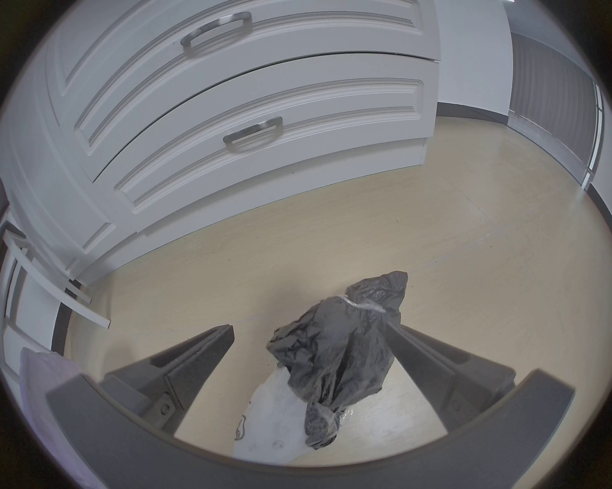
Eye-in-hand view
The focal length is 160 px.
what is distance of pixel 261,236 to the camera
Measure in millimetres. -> About 321 mm.
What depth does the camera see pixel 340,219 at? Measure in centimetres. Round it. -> About 30 cm.
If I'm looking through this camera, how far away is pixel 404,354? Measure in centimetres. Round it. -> About 7 cm.
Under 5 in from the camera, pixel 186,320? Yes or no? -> No.
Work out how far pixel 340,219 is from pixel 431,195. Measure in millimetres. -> About 210 mm.
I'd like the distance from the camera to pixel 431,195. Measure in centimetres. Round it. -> About 29 cm.
